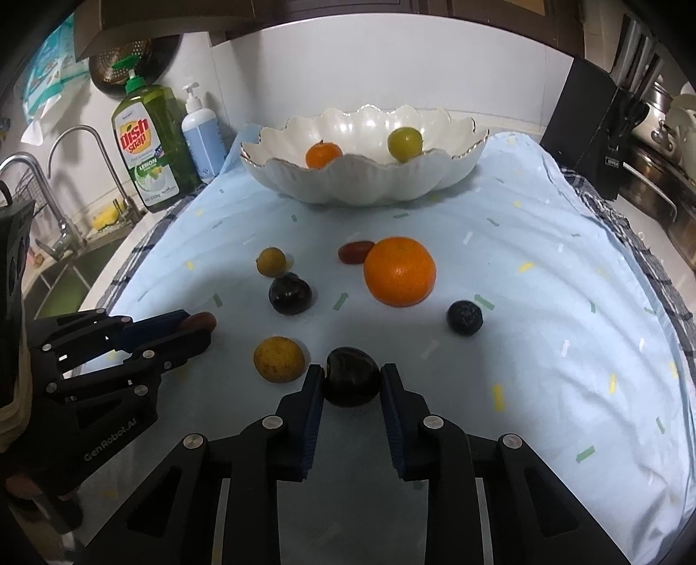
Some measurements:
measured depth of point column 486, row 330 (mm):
148
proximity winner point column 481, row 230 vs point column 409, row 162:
point column 409, row 162
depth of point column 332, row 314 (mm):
170
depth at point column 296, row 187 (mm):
214
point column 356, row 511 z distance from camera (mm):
93
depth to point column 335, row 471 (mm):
107
